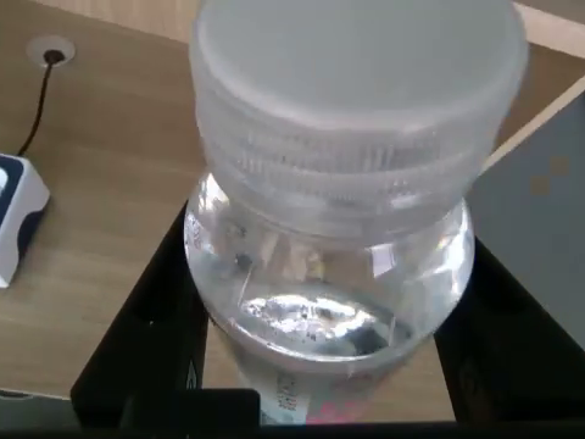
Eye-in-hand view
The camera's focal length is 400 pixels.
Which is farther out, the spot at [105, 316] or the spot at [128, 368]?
The spot at [105, 316].
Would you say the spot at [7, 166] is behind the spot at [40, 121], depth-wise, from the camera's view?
No.
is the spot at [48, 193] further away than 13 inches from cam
Yes.
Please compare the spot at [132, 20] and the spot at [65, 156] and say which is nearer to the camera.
The spot at [65, 156].
